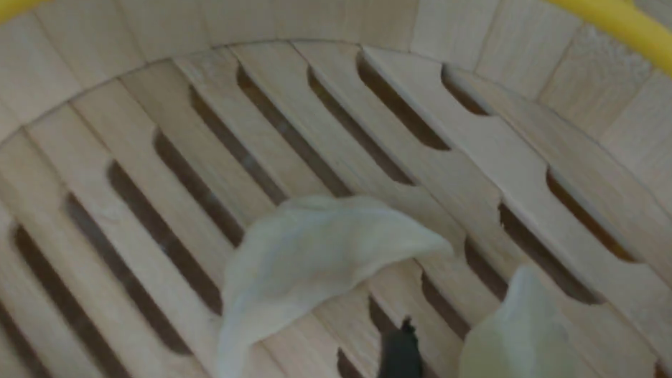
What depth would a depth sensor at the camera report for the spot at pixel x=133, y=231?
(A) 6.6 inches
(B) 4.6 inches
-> (A) 6.6 inches
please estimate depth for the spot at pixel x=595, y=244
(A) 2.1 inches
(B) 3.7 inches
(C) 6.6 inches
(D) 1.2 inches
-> (C) 6.6 inches
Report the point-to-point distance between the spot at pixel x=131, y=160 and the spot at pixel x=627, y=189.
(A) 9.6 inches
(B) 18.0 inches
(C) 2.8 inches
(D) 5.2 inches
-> (D) 5.2 inches
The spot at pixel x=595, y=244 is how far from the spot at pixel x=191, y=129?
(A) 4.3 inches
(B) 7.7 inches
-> (A) 4.3 inches
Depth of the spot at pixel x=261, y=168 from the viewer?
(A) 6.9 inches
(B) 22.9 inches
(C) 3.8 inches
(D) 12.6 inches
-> (A) 6.9 inches
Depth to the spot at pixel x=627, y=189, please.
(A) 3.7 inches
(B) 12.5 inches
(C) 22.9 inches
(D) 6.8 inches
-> (D) 6.8 inches
